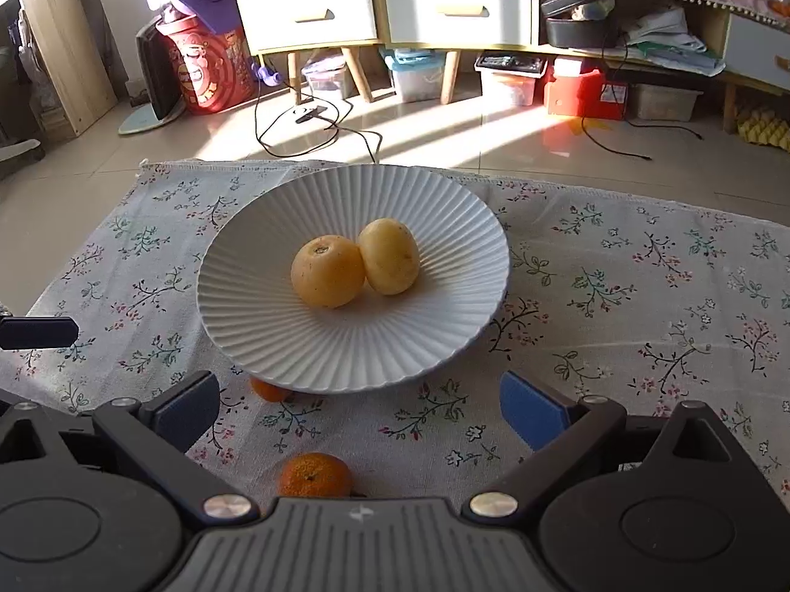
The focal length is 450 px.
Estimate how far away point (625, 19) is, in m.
0.876
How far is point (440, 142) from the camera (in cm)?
106.6
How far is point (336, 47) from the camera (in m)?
1.169
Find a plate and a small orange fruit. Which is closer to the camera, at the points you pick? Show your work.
Plate: pixel (378, 340), depth ≈ 27.6 cm
Small orange fruit: pixel (314, 474), depth ≈ 21.0 cm
Comparison: 21.0 < 27.6
Answer: small orange fruit
